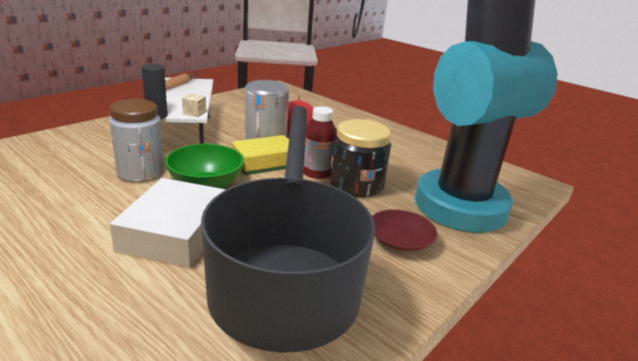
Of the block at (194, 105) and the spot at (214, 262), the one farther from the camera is the block at (194, 105).
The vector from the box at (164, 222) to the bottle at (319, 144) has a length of 27.4 centimeters.
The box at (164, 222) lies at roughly 53.1 centimeters from the camera.
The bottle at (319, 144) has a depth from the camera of 71.3 centimeters.
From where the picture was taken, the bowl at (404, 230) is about 62.3 centimeters away.
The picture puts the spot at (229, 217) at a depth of 51.3 centimeters.
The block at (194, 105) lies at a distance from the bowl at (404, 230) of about 37.3 centimeters.
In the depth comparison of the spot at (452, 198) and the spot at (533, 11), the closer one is the spot at (533, 11).
